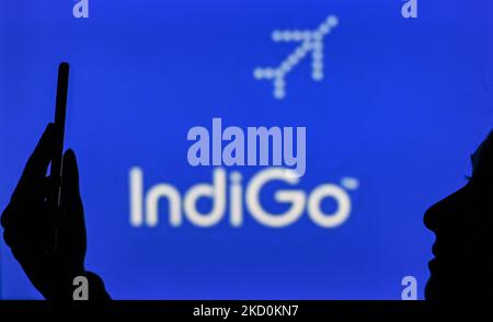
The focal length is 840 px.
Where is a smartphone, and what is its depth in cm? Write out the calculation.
Position in the image: (59, 128)
Opposite edges: (56, 205), (64, 62)
Span in the image = √((64 − 56)² + (205 − 62)²) = 143 px
Actual span ≈ 12.5 cm
Depth = focal length × actual span ÷ span in the image = 840 × 12.5 ÷ 143 = 73.4 cm
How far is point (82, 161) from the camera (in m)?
0.749
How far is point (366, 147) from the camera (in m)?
0.746
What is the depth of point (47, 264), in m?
0.748
